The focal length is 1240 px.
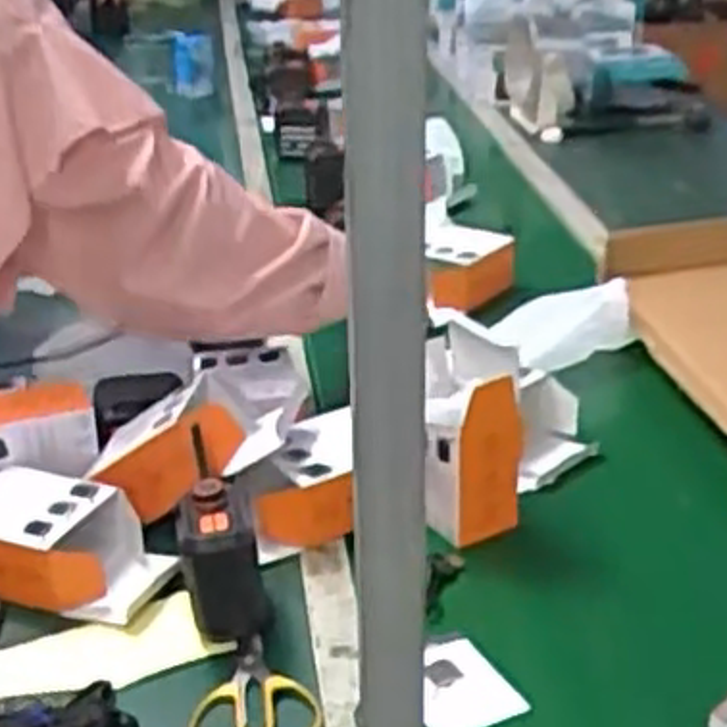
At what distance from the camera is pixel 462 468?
1.03m

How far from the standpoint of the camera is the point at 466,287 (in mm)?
1406

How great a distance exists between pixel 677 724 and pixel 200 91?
196.9 cm

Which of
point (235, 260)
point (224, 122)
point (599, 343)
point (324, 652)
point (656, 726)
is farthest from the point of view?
point (224, 122)

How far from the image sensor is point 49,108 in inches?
40.48

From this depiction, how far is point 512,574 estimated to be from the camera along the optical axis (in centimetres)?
99.8

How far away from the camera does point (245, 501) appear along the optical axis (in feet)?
3.31

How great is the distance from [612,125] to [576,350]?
0.94 metres

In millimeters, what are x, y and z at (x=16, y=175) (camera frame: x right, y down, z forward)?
(-288, -154, 1041)

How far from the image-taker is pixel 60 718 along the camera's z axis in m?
0.80

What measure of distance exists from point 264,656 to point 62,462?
275 millimetres

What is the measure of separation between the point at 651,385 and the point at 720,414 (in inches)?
3.48

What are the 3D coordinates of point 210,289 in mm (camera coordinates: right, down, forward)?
(-140, -67, 1146)

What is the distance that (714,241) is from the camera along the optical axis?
1588 millimetres

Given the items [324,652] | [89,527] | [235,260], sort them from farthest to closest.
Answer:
[235,260]
[89,527]
[324,652]

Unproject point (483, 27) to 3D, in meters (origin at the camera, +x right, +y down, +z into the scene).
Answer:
(0.225, -0.625, 2.382)

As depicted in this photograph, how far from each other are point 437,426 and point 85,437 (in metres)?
0.30

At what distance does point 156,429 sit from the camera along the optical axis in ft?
3.40

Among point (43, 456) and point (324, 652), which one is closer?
point (324, 652)

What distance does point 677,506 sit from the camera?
3.470ft

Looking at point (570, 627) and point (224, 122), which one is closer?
point (570, 627)

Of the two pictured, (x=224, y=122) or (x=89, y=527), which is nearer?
(x=89, y=527)

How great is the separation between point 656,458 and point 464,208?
80.1cm
